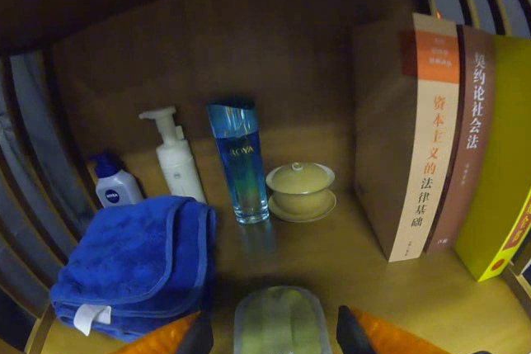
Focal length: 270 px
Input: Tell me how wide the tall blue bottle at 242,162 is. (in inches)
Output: Around 1.8 in, I'd say.
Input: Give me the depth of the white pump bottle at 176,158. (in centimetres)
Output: I'd say 32.0 cm.
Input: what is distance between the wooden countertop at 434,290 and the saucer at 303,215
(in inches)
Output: Straight line: 7.5 in.
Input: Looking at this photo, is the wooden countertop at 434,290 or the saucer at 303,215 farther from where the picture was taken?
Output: The saucer lies farther out.
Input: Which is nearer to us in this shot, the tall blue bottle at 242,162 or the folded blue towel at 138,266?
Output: That would be the folded blue towel.
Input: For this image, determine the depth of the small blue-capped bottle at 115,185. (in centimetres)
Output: It's 33.0 cm away.
